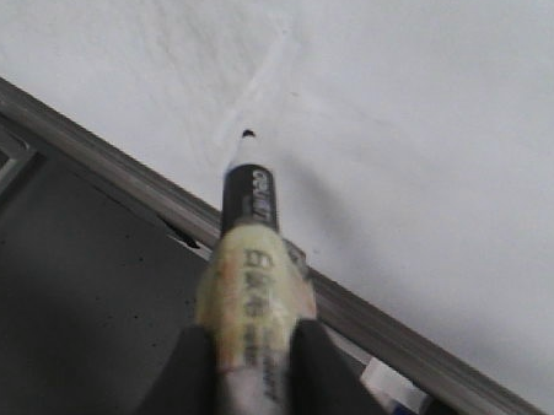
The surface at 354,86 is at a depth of 8.3 in.
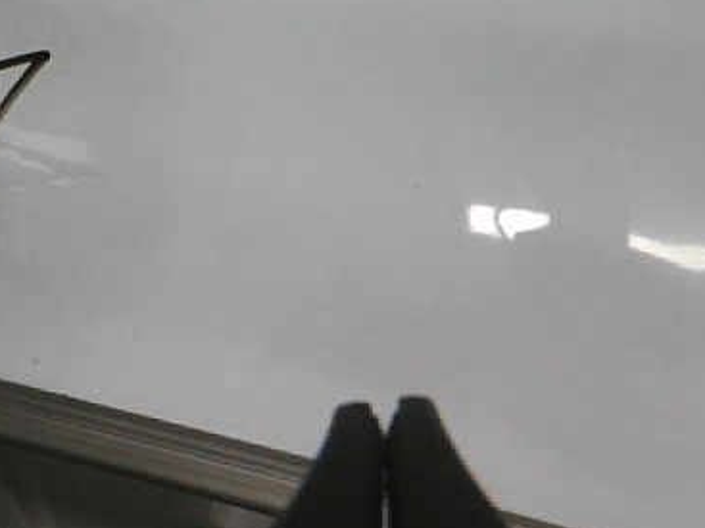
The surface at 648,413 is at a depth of 10.7 in.
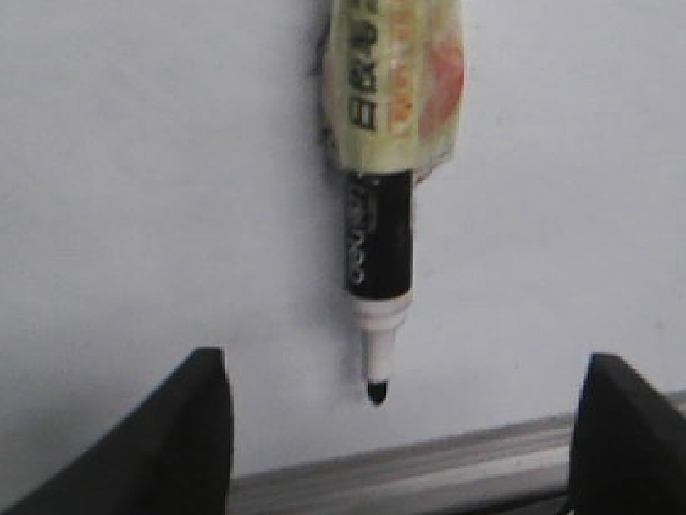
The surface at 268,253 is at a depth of 7.5 in.
